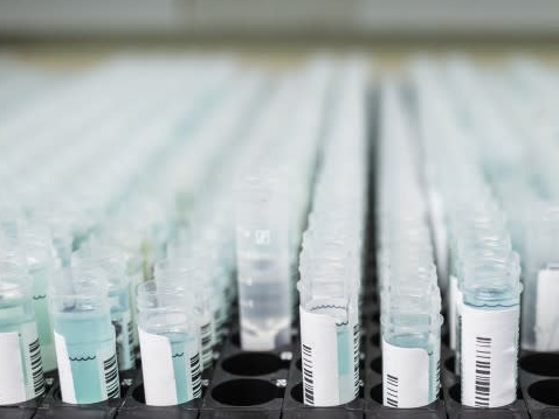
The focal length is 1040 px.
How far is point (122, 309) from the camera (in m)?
0.323
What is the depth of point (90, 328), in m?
0.299
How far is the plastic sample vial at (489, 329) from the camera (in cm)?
29.6
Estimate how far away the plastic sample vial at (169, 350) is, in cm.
29.9
